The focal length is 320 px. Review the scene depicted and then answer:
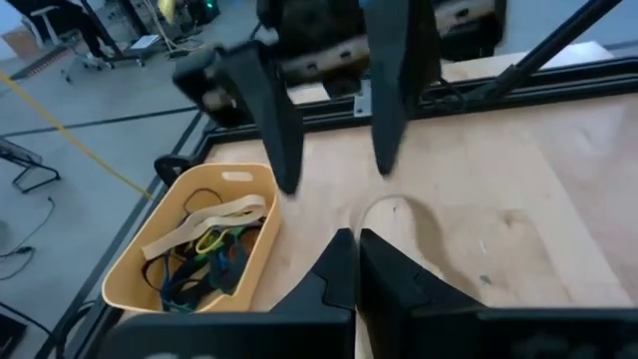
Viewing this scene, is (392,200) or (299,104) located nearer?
(392,200)

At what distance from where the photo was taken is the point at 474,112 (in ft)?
1.675

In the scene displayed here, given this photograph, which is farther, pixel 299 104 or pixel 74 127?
pixel 74 127

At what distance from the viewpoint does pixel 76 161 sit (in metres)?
2.467

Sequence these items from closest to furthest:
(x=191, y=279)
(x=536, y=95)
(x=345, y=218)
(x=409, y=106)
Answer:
1. (x=409, y=106)
2. (x=191, y=279)
3. (x=345, y=218)
4. (x=536, y=95)

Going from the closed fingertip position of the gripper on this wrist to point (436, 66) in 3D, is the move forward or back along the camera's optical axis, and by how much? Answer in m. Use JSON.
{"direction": "forward", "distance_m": 0.061}

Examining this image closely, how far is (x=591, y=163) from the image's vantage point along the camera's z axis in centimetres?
39.3

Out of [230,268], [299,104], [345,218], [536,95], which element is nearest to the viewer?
[230,268]

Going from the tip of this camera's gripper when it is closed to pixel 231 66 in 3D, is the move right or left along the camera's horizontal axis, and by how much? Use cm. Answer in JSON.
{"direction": "left", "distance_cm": 5.6}

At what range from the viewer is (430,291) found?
64mm

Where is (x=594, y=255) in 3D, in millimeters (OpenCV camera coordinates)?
(268, 72, 314)

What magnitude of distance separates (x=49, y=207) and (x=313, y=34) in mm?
2623

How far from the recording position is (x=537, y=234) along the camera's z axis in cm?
34.2

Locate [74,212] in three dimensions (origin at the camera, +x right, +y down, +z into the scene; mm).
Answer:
(-1542, 188, 1990)

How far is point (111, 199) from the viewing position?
6.569ft

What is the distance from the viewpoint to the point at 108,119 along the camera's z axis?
2911 millimetres

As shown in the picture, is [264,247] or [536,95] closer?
[264,247]

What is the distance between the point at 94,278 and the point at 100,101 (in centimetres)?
241.8

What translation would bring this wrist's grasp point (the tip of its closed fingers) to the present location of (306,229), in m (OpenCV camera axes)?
(-0.030, 0.042, 0.309)

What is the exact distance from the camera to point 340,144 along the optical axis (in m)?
0.530

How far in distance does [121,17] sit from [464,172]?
5046 mm

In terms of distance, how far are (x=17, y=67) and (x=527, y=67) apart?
6.537 metres

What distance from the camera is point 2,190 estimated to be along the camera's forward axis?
2377mm

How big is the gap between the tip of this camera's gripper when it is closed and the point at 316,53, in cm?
11.2

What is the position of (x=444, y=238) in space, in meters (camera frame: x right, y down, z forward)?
(0.139, 0.064, 0.365)

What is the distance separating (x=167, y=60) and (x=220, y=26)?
83.6 cm

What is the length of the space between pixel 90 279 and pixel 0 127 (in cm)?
301.4
